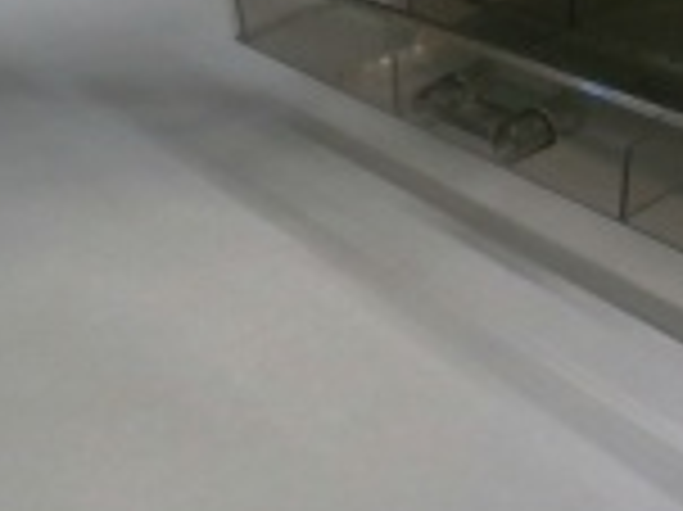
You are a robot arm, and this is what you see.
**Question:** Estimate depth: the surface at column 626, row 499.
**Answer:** 19.8 centimetres

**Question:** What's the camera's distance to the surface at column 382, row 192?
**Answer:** 29.8 centimetres

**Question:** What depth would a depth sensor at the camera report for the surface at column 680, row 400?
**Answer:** 22.1 centimetres

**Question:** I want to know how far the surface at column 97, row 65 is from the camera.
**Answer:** 39.2 centimetres

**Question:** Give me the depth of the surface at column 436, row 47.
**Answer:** 23.9 centimetres

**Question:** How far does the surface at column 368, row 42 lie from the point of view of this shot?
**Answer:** 26.1 centimetres

